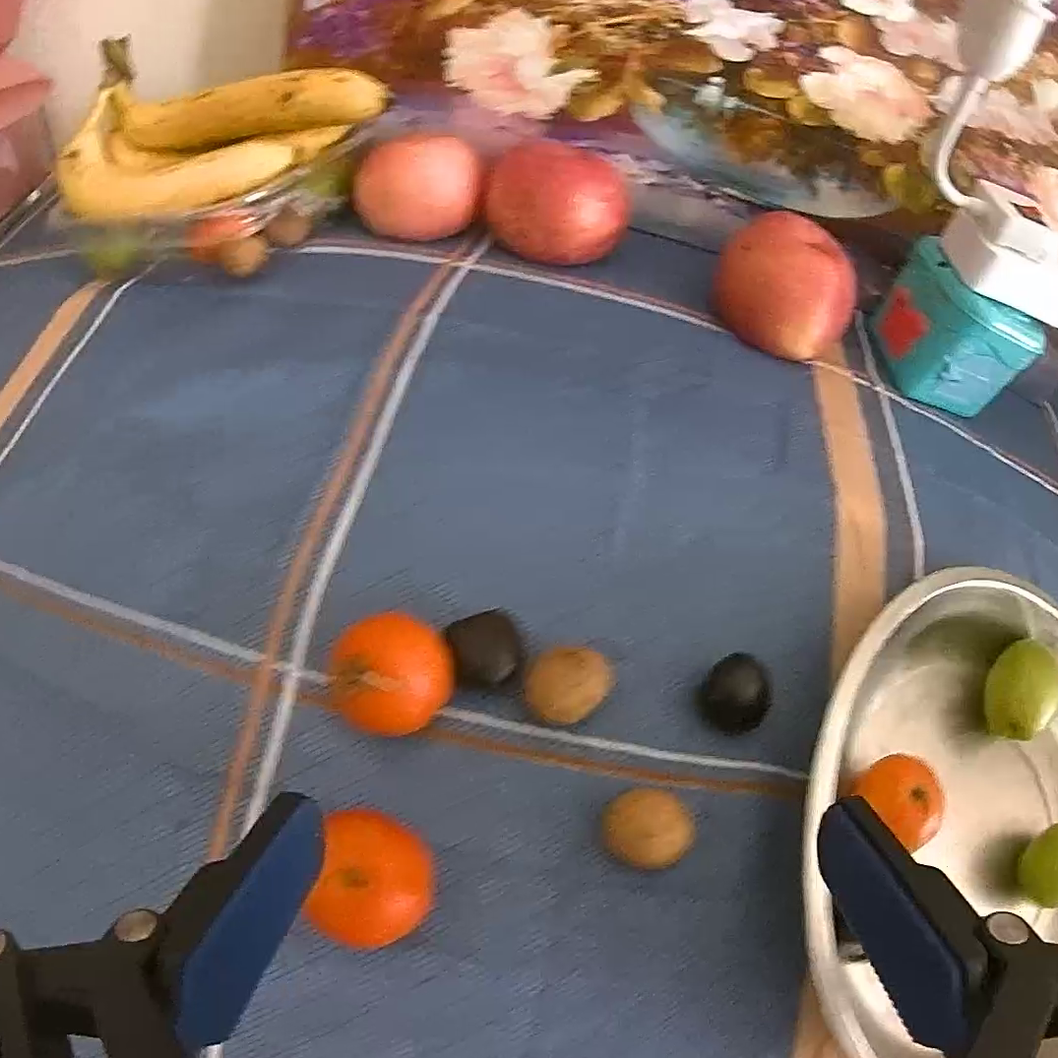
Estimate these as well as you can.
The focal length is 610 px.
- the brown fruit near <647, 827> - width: 2.8cm
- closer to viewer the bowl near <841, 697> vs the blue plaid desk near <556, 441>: The bowl
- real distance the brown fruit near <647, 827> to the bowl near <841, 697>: 7.6cm
